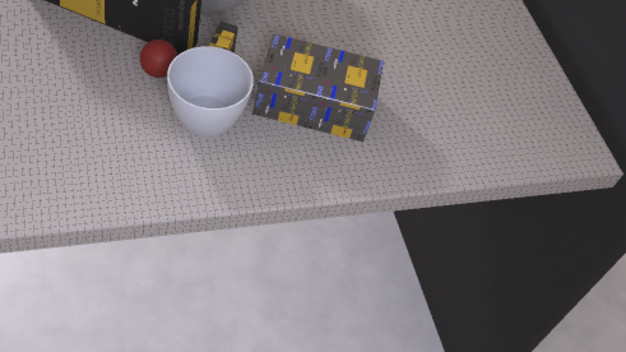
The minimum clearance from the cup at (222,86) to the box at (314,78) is 9 millimetres.
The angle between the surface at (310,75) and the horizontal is 0°.
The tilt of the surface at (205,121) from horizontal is 79°.
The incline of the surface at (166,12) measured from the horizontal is 90°.
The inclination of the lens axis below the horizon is 52°.
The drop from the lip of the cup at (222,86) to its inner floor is 61 millimetres.
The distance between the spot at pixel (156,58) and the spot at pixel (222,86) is 79 millimetres.
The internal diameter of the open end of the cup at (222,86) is 86 millimetres.
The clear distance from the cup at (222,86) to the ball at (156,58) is 25 millimetres.
